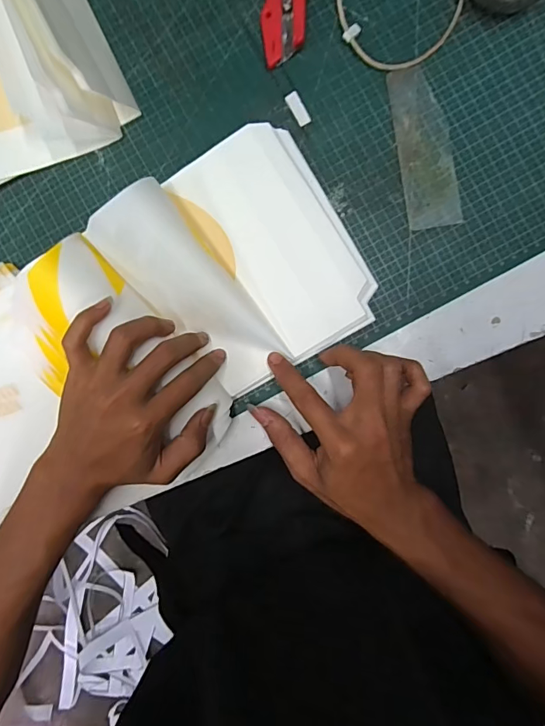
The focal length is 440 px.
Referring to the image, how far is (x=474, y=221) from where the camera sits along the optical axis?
13.90 inches

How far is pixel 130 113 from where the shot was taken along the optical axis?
34.2 centimetres

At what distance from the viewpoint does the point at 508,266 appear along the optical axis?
35.7 centimetres

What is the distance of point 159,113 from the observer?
0.35 m

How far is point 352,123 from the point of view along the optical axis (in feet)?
1.14

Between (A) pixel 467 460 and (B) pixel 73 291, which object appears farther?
(A) pixel 467 460

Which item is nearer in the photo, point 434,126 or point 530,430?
point 434,126

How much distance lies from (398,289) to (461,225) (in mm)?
69

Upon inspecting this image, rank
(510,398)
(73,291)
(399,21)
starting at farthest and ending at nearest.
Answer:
(510,398)
(399,21)
(73,291)

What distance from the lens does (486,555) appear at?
1.182 ft

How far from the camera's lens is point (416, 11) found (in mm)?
340

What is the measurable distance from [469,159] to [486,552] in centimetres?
30.7

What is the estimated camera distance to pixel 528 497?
105.8 centimetres

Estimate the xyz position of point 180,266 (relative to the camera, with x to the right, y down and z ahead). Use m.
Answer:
(-0.068, -0.072, 0.320)

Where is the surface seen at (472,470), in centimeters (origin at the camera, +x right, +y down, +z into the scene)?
(45.6, 24.4, 105.8)

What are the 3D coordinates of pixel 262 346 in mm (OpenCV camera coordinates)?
(-8, -13, 347)

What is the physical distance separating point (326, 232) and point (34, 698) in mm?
1416

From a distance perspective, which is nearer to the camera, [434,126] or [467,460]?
[434,126]

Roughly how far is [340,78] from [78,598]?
1224 mm

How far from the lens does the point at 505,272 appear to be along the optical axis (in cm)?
35.8

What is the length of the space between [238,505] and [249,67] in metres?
0.40

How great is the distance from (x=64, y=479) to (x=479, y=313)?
0.34 metres

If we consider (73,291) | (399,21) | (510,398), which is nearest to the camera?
(73,291)
